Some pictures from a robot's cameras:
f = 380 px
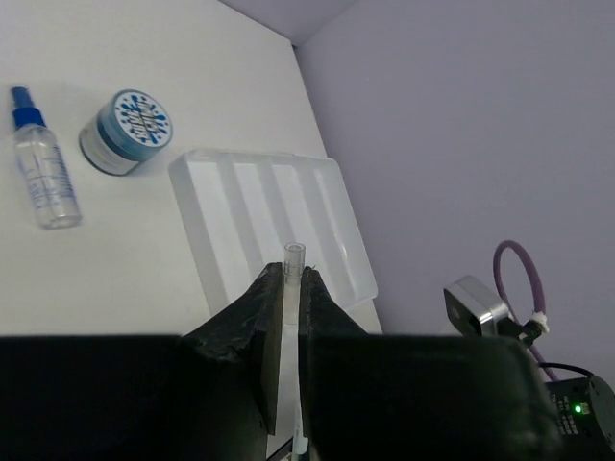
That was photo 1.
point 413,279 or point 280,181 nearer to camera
Point 280,181.
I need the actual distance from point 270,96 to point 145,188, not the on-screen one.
35.2 cm.
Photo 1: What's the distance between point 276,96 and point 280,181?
19.0 cm.
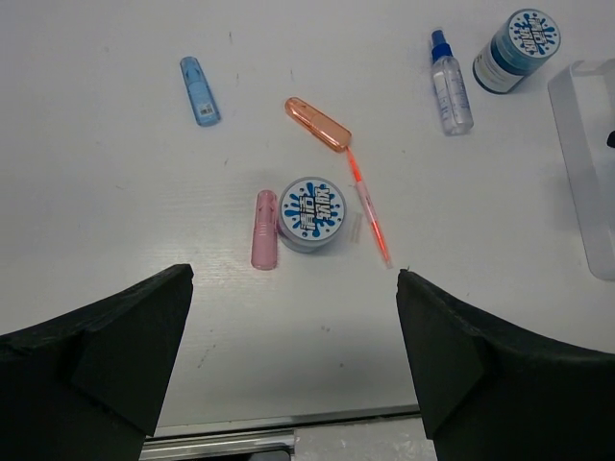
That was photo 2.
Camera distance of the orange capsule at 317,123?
42.1 cm.
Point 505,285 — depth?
42.4 cm.
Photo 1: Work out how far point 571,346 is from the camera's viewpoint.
61.0 cm.
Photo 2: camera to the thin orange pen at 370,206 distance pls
42.1 cm.
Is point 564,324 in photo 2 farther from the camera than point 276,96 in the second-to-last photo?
No.
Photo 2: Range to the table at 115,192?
39.7 cm.
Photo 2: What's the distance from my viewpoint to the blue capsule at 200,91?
41.3 cm.
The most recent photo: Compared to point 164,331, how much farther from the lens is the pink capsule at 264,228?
27.2 cm.
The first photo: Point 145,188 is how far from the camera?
42.4 cm.
